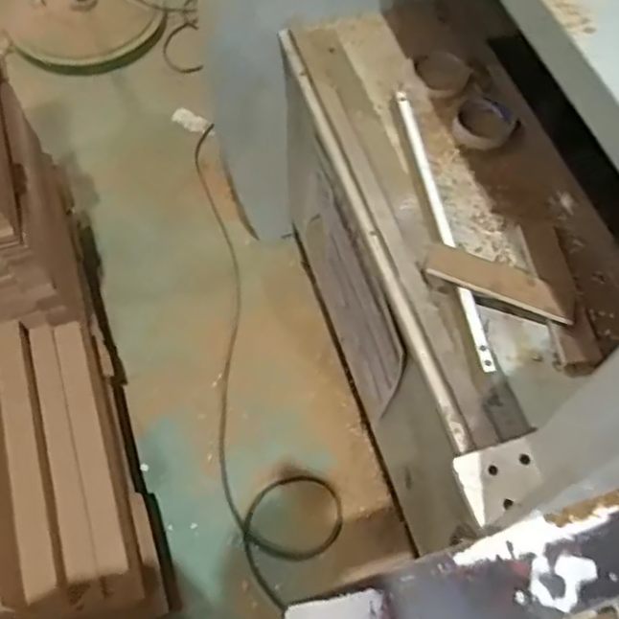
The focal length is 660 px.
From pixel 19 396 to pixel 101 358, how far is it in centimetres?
18.6

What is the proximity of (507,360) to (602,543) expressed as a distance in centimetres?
24.9

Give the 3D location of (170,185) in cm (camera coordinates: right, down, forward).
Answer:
(-31.8, -28.3, 151.4)

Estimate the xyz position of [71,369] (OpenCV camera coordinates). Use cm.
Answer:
(-38.5, 9.7, 107.3)

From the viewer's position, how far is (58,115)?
1.581 meters

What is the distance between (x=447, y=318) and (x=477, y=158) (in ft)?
0.815

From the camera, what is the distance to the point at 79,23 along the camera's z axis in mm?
1735

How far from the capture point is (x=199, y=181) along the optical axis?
1.520 meters

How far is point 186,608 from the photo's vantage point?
1131 millimetres

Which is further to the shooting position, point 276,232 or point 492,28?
point 276,232

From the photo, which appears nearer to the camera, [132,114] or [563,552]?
[563,552]

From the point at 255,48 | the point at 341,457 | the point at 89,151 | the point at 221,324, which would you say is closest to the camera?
the point at 255,48

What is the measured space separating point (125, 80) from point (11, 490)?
3.660 ft

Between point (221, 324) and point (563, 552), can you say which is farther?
point (221, 324)

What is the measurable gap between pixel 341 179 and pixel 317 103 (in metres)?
0.129

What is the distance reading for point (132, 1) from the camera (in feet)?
5.599

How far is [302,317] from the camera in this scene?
136.2 centimetres

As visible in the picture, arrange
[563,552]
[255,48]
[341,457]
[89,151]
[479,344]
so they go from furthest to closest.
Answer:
1. [89,151]
2. [341,457]
3. [255,48]
4. [479,344]
5. [563,552]

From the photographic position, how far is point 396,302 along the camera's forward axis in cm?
79.9

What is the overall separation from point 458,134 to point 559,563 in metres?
0.580

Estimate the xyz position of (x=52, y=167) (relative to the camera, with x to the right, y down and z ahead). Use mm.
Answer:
(-515, -285, 1328)

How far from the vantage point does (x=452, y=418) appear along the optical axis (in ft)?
2.351

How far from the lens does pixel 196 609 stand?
1.127m
